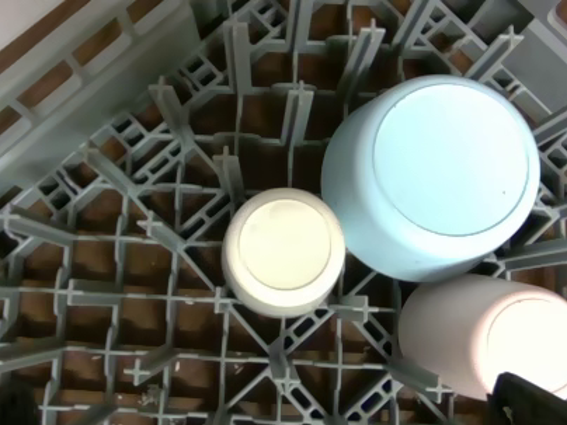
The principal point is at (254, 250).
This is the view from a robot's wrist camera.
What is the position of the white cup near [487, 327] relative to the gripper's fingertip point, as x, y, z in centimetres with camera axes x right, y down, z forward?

(11.3, 0.3, 12.5)

